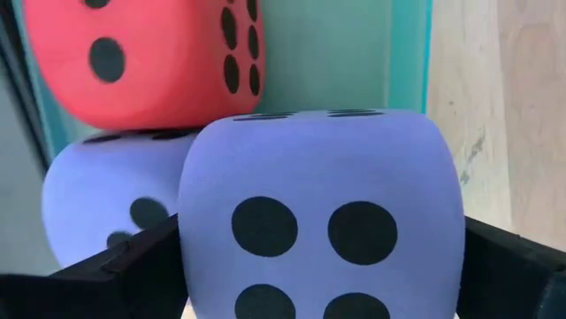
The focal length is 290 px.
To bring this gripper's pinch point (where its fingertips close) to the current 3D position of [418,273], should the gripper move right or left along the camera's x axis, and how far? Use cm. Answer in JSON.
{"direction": "right", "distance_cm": 2.3}

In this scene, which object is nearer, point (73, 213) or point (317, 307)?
point (317, 307)

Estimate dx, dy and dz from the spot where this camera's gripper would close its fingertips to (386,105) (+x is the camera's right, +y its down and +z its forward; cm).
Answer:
(4.9, -5.3, 6.0)

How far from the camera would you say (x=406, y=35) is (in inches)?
6.22

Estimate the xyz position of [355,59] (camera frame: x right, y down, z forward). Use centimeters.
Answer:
(4.1, -6.0, 16.7)

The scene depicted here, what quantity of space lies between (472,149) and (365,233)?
13.1 centimetres

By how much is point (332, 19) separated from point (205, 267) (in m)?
0.149

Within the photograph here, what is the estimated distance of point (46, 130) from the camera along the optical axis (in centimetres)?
21.7

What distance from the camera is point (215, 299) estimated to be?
7.9 centimetres

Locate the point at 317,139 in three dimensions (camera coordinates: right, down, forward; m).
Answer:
(0.008, -0.006, 0.071)

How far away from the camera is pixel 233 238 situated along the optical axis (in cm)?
7.5

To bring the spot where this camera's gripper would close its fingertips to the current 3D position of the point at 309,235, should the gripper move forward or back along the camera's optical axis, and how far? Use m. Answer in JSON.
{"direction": "back", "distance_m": 0.037}

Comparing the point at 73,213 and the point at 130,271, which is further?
the point at 73,213

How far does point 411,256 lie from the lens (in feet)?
0.231

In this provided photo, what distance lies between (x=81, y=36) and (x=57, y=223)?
0.255ft

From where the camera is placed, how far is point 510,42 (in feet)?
0.485

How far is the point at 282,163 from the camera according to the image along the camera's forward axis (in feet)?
0.233

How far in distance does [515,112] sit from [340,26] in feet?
0.352

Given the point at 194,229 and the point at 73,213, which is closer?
the point at 194,229

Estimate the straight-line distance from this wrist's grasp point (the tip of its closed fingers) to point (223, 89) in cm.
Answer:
6.6

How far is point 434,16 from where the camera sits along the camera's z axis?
0.153 meters

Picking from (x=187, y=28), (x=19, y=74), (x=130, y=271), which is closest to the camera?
(x=130, y=271)

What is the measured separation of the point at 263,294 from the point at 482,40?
167mm

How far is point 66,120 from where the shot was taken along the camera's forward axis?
0.217m

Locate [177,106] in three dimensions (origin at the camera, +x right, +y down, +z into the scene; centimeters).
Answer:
(-4.5, -2.3, 11.8)

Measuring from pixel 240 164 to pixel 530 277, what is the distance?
0.070 meters

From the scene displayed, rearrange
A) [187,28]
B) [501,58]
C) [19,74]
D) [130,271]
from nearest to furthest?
1. [130,271]
2. [187,28]
3. [501,58]
4. [19,74]
